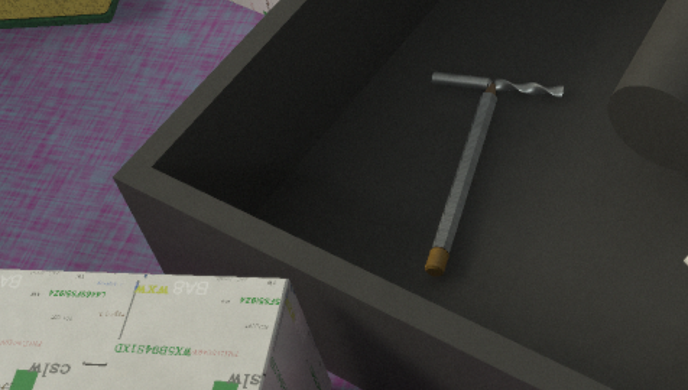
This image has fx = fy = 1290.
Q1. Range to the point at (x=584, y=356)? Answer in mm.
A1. 490

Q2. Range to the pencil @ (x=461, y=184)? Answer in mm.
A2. 544

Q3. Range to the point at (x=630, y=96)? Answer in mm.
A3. 505

